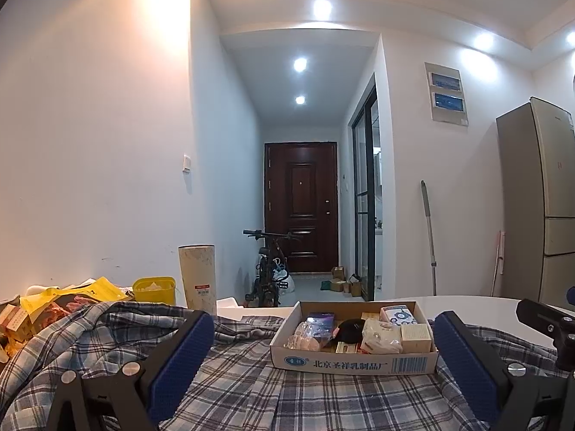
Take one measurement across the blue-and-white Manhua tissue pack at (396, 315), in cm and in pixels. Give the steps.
Actual size ≈ 5.5 cm
Endpoints: (380, 317), (412, 314)
Apparent size = sqrt((412 - 380)^2 + (317 - 314)^2) = 32 px
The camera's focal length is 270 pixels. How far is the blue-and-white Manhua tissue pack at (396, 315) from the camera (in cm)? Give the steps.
Depth = focal length * actual size / apparent size = 270 * 5.5 / 32 = 46.4 cm
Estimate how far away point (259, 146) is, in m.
3.770
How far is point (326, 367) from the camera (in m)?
0.337
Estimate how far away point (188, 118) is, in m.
1.264
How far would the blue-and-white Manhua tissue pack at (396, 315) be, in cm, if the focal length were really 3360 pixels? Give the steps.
Depth = focal length * actual size / apparent size = 3360 * 5.5 / 32 = 577.5 cm
